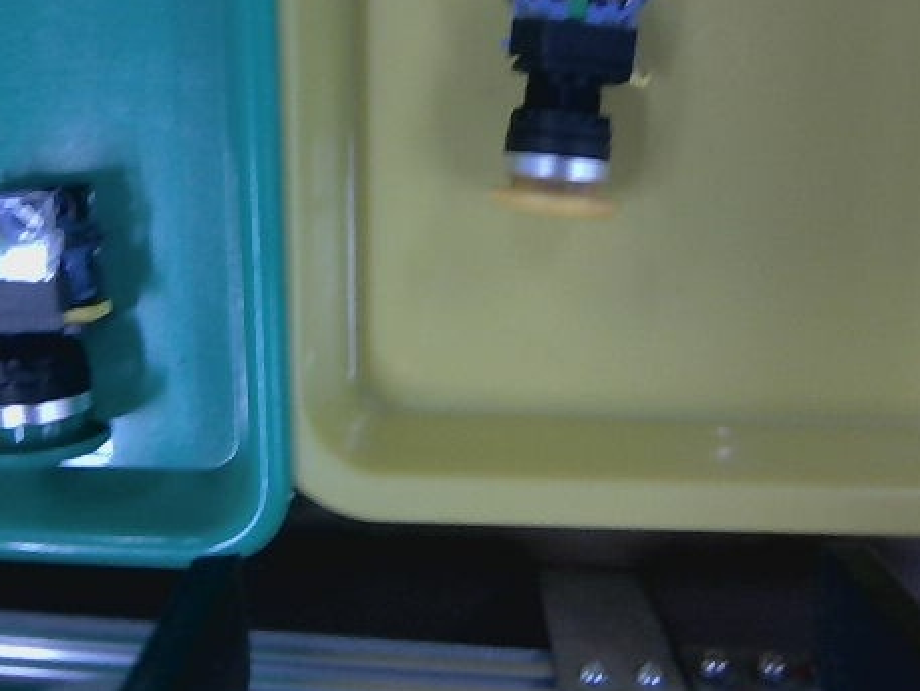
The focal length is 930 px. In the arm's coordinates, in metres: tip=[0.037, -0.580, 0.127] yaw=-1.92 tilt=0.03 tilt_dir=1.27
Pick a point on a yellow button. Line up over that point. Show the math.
Yellow button: at (570, 73)
Going straight down, the gripper lands at: (508, 385)
Gap right in the picture: about 0.016 m
Gap up in the picture: about 0.092 m
Picture right, in the arm's axes = (cos(yaw), sin(yaw)) = (cos(-1.92), sin(-1.92)) = (-0.342, -0.940)
Picture up, in the arm's axes = (-sin(yaw), cos(yaw)) = (0.940, -0.342)
Move = gap right * picture right + gap up * picture up = 0.016 * (-0.342, -0.940) + 0.092 * (0.940, -0.342) = (0.081, -0.047) m
New position = tip + move = (0.037, -0.580) + (0.081, -0.047) = (0.118, -0.627) m
Distance to move = sqrt(0.081^2 + (-0.047)^2) = 0.094 m
Lined up already (within 0.02 m)? 0.094 >= 0.02, so no
